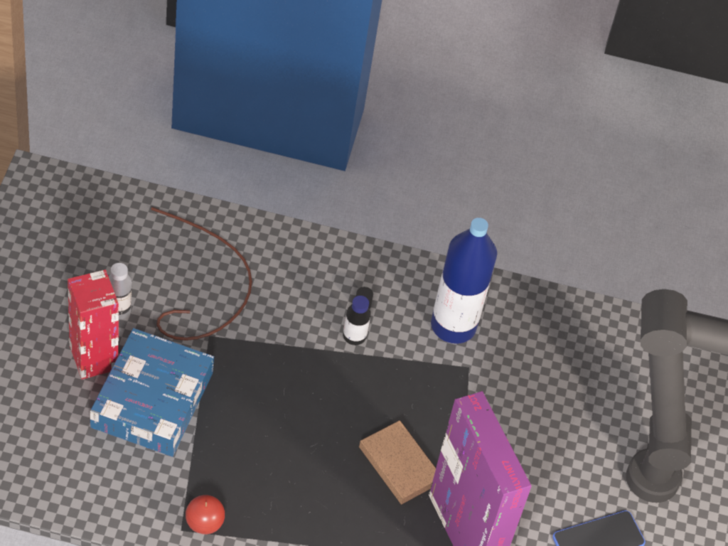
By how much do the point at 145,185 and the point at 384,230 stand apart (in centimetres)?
117.7

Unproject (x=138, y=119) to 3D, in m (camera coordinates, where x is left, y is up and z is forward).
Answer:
(0.576, 0.392, 4.958)

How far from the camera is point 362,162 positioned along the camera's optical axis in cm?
495.6

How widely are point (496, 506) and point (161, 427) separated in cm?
63.3

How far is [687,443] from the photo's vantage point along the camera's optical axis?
334.8 centimetres

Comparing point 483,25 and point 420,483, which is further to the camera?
point 483,25

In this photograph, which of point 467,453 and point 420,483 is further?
point 420,483

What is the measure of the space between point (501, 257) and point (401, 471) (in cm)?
148.4

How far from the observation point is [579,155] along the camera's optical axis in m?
5.05

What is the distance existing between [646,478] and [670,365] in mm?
368

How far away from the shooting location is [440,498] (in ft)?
11.05

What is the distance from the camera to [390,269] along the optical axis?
145.92 inches

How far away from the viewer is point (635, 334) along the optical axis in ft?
12.07

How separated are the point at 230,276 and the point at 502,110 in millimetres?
1640

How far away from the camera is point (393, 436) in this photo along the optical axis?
11.351ft

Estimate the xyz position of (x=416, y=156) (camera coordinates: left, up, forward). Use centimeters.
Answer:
(-13.5, 29.9, 498.6)

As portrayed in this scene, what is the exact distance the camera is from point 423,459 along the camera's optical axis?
11.283 feet

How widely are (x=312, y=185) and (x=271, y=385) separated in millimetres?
1435

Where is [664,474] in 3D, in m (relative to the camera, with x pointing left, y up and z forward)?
(-0.530, -0.356, 3.420)

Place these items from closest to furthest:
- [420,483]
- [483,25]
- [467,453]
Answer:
[467,453] < [420,483] < [483,25]

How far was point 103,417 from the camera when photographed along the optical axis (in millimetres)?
3387

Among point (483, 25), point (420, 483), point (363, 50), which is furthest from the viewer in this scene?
point (483, 25)

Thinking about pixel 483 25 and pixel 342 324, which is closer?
pixel 342 324
